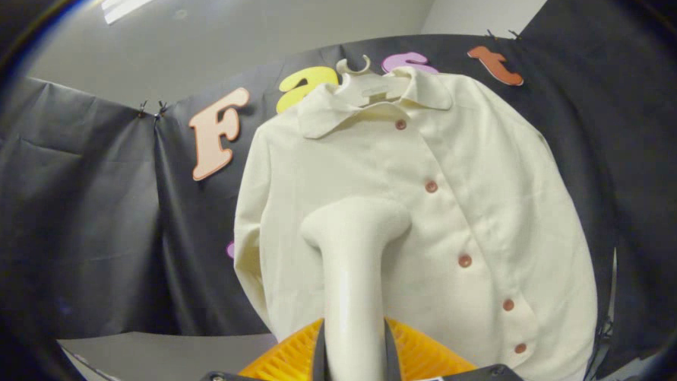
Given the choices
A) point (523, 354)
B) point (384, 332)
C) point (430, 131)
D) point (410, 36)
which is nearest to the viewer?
point (384, 332)

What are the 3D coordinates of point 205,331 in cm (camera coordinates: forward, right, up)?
(52.9, -39.8, -44.7)

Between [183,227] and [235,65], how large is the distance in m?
1.03

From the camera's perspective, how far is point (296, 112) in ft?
1.17

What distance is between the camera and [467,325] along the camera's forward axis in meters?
0.19

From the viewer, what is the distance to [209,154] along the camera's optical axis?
2.402 feet

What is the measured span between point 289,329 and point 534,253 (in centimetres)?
29.2

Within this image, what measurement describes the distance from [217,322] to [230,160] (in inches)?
22.16

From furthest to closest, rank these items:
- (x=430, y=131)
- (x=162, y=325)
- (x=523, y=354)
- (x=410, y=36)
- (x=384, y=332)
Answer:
(x=410, y=36)
(x=162, y=325)
(x=430, y=131)
(x=523, y=354)
(x=384, y=332)

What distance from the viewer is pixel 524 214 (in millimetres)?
232

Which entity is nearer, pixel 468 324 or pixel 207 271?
pixel 468 324

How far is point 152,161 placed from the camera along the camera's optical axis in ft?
2.45

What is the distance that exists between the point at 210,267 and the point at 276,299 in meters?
0.51

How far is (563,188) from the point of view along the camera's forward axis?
23.0cm

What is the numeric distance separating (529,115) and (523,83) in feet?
0.69

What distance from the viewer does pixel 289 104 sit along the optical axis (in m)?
0.76

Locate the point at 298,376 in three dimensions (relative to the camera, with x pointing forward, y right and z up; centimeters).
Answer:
(7.3, -1.9, -8.5)

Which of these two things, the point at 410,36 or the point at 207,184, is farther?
the point at 410,36

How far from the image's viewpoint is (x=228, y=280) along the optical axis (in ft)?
2.00

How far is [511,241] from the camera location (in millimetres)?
222

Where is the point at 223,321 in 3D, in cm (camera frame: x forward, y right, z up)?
(57.4, -34.9, -42.1)

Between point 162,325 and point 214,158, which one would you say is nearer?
point 162,325

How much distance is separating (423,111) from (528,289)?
28.8cm
